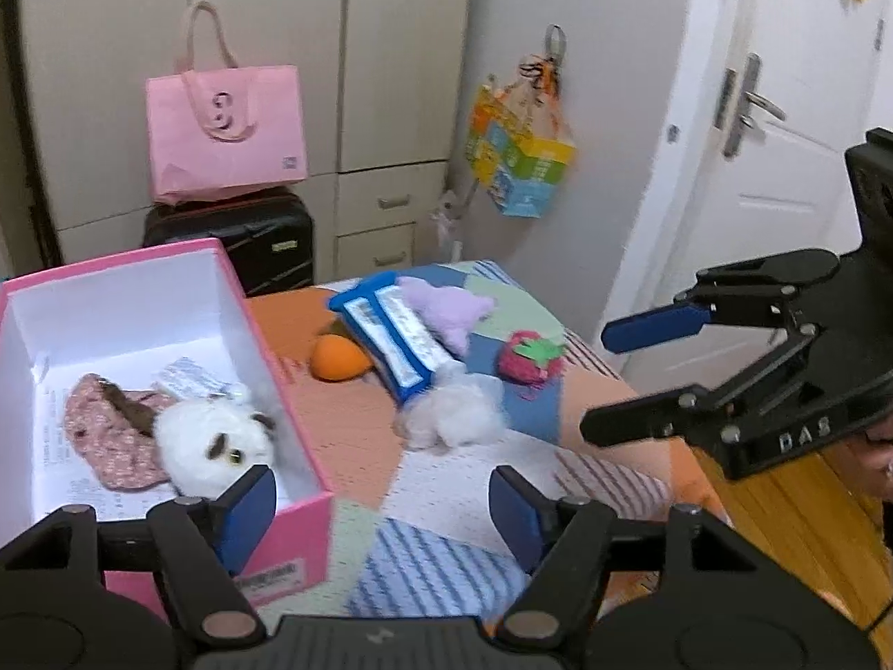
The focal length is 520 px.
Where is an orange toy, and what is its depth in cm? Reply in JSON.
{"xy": [337, 358], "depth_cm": 45.3}
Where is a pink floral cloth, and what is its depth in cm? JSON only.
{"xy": [109, 441], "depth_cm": 34.2}
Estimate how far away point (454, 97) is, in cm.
126.7
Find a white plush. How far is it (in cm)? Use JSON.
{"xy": [216, 444], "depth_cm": 32.0}
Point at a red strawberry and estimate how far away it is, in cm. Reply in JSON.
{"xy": [530, 361], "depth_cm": 46.5}
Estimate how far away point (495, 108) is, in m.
1.02
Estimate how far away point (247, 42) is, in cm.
93.5
